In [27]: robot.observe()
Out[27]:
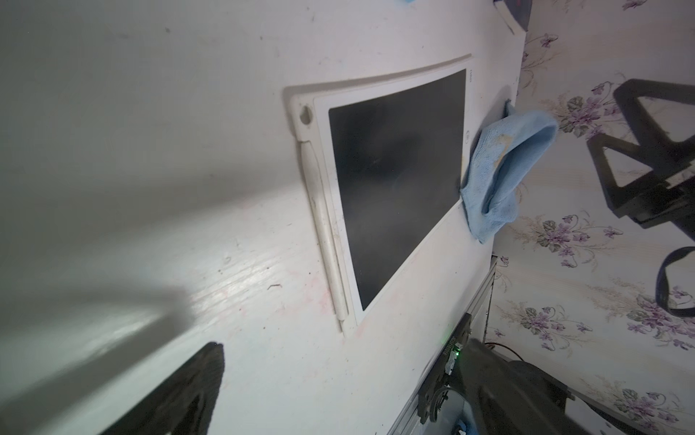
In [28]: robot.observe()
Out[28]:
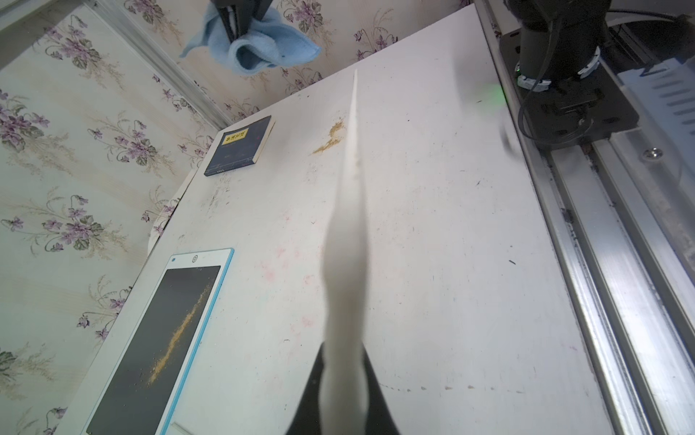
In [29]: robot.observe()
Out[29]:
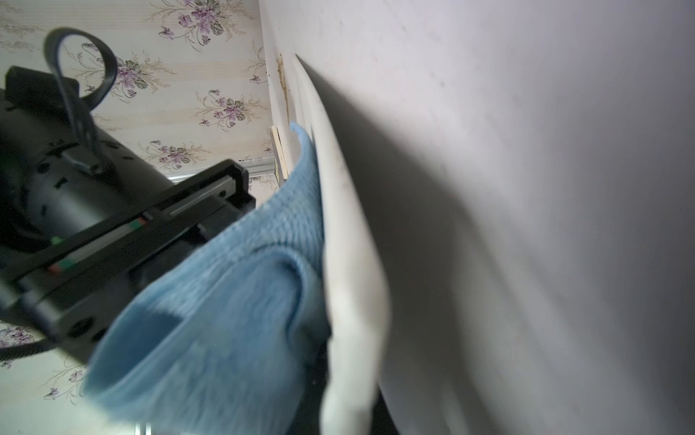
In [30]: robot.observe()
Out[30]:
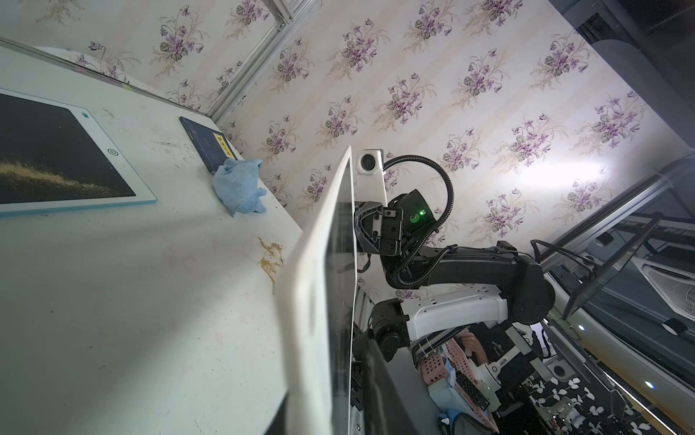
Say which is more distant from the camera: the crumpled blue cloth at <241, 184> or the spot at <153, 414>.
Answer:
crumpled blue cloth at <241, 184>
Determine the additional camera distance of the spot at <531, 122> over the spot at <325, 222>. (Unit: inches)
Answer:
25.5
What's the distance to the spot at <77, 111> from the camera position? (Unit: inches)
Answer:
15.0
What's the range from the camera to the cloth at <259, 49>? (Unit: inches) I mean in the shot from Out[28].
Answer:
10.3
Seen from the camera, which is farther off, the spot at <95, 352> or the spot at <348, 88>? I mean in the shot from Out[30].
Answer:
spot at <348, 88>
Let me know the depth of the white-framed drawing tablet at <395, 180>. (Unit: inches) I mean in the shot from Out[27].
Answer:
7.8
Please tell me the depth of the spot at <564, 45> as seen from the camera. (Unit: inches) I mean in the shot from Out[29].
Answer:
1.4
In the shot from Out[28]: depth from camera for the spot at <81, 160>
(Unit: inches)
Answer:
20.6
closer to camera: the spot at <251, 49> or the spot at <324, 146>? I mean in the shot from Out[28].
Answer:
spot at <251, 49>
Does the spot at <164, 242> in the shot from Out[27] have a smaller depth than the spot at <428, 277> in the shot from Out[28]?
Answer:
yes
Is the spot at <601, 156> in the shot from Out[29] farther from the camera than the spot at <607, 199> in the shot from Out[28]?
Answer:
no
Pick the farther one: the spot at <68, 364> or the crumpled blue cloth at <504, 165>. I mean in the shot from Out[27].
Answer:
crumpled blue cloth at <504, 165>
